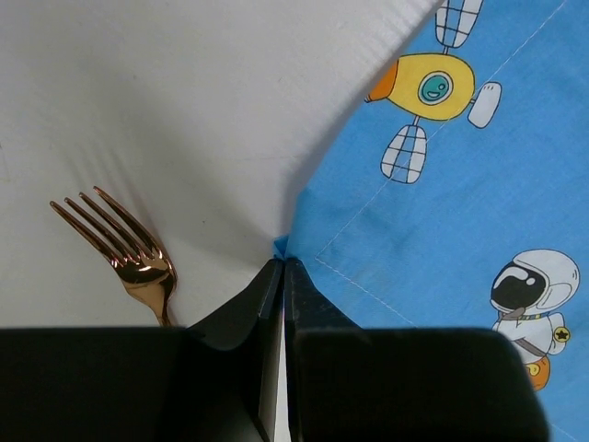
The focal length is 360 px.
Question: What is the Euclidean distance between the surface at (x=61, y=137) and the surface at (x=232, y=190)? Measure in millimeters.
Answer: 64 mm

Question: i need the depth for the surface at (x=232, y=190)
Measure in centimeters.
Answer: 13.7 cm

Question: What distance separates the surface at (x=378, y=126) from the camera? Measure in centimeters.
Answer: 12.7 cm

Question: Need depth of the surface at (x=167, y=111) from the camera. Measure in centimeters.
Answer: 12.6 cm

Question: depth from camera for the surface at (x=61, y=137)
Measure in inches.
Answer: 5.1 in

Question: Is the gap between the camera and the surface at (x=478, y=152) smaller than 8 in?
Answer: Yep

